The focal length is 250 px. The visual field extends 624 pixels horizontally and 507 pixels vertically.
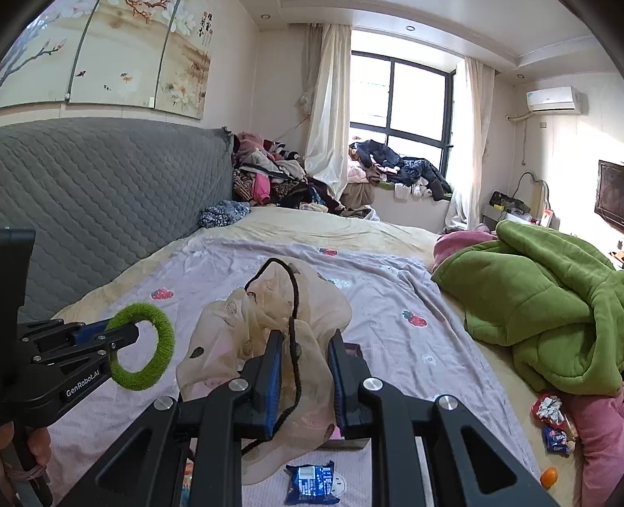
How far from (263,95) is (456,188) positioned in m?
2.53

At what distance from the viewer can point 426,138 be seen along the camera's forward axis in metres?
3.00

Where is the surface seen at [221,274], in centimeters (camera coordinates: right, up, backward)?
(-28.4, -6.4, -74.7)

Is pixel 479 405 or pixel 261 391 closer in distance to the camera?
pixel 261 391

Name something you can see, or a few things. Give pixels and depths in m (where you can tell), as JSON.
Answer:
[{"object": "blue snack packet", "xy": [313, 484], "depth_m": 0.213}, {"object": "green quilt", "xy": [552, 306]}, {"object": "orange", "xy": [549, 477]}, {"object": "dark cord", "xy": [294, 354]}]

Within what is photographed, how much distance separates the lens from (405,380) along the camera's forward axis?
428mm

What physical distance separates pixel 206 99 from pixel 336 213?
152.6 cm

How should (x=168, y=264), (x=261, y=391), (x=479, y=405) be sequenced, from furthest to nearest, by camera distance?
(x=168, y=264) > (x=479, y=405) > (x=261, y=391)

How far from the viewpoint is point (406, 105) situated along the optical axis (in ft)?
9.48

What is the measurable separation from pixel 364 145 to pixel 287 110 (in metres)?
1.04

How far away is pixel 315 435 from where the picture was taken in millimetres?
79

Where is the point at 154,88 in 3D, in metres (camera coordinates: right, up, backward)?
(-0.854, 0.939, -0.941)

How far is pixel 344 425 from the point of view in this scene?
2.43 inches

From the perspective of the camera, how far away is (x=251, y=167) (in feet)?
6.08

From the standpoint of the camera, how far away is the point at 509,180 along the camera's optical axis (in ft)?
7.77

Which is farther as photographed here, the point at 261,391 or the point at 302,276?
the point at 302,276

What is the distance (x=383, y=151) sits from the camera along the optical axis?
2.95m

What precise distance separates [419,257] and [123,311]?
1.16 meters
